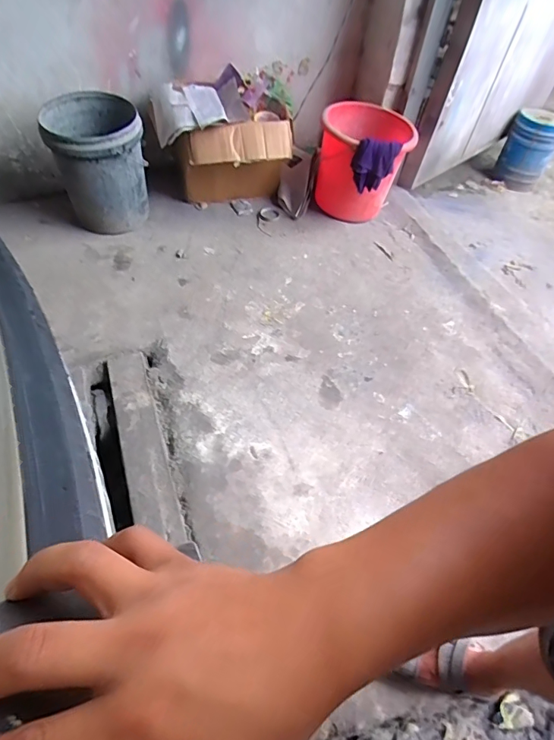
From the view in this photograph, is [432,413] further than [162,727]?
Yes

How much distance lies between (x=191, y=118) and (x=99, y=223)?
0.50 meters

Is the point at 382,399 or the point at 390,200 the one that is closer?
the point at 382,399

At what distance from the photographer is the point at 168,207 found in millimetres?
1799

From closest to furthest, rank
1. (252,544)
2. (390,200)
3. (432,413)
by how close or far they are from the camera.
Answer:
(252,544) < (432,413) < (390,200)

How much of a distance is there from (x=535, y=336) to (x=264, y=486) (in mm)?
1081

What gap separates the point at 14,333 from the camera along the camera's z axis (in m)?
0.51

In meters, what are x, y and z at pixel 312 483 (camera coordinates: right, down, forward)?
(0.088, 0.284, 1.095)

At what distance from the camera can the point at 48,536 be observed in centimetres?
36.9

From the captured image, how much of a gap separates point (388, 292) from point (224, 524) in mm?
993

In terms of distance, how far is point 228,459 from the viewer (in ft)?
3.65

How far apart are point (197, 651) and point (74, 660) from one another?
0.04 metres

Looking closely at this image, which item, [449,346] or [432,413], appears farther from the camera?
[449,346]

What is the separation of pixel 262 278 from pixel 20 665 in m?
1.47

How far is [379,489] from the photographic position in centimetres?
111.8

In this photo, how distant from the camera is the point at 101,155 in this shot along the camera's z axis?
1401 mm

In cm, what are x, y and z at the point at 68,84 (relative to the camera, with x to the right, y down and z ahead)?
(-75.3, -103.1, 158.1)

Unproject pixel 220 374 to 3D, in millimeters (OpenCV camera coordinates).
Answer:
(-168, 12, 1298)

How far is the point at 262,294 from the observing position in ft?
5.00

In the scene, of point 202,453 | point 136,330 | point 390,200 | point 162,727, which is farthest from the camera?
point 390,200

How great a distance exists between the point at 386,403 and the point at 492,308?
24.26 inches

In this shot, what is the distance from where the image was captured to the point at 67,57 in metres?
1.51

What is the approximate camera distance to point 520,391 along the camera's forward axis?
1.35 metres
